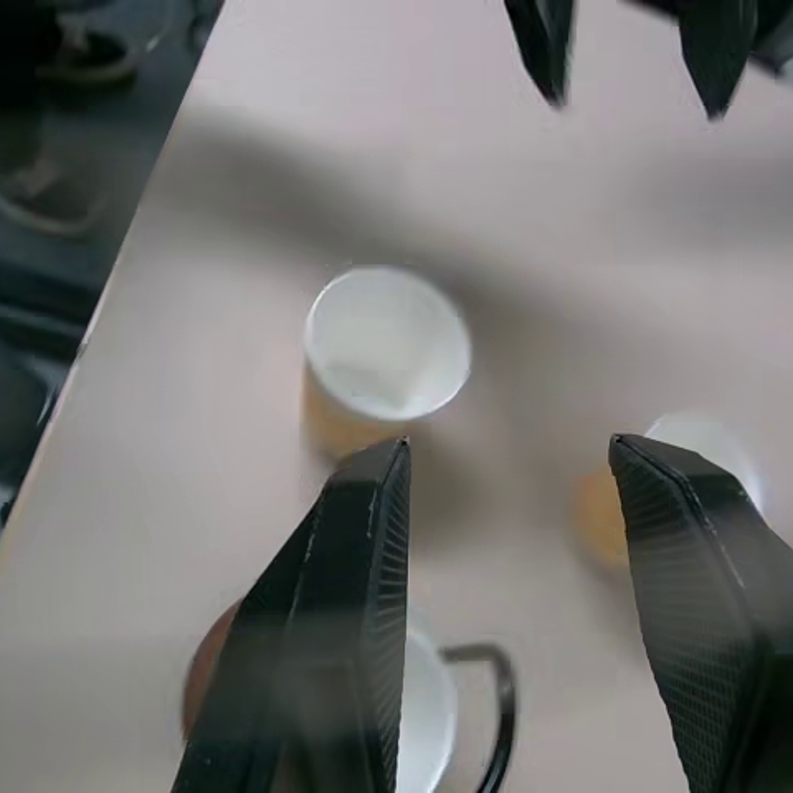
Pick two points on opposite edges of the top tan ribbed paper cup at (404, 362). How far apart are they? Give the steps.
Actual size ≈ 7.0 cm
Edges: (306, 362), (470, 362)
Size in the image = 470 - 306 = 164 px
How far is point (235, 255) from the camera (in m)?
0.359
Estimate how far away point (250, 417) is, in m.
0.327
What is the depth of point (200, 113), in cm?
38.8
